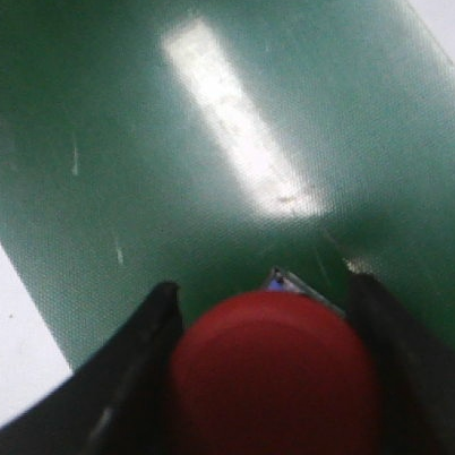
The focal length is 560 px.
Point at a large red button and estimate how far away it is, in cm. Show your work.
Position in the image: (274, 375)
Opposite edges: (170, 372), (375, 372)
Size in pixels = 375 − 170 = 205 px
Actual size ≈ 3.3 cm
Distance = focal length × actual size ÷ size in pixels = 560 × 3.3 ÷ 205 = 9.0 cm
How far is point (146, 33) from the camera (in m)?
0.18
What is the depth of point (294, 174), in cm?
17.0
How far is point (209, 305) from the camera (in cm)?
16.8
